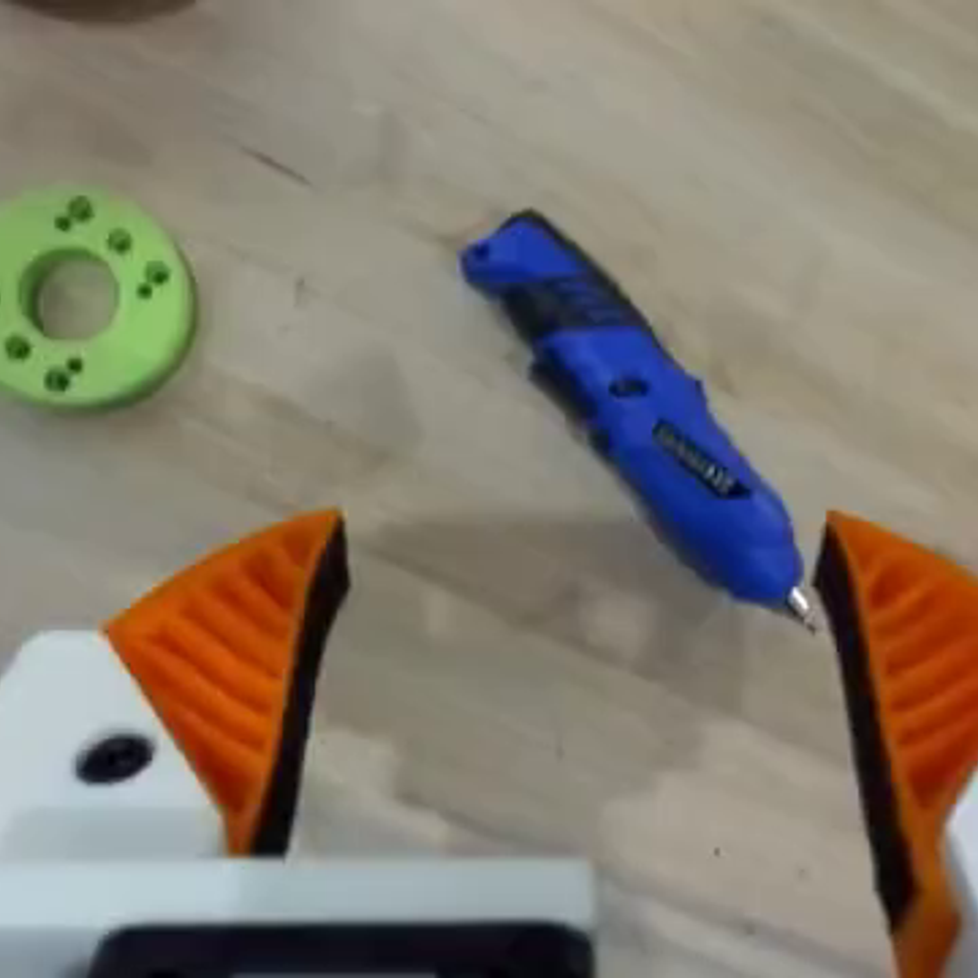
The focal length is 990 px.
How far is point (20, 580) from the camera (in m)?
0.40
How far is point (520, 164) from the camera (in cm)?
45.8
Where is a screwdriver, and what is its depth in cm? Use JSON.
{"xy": [639, 446], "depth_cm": 41.8}
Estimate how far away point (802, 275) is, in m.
0.48
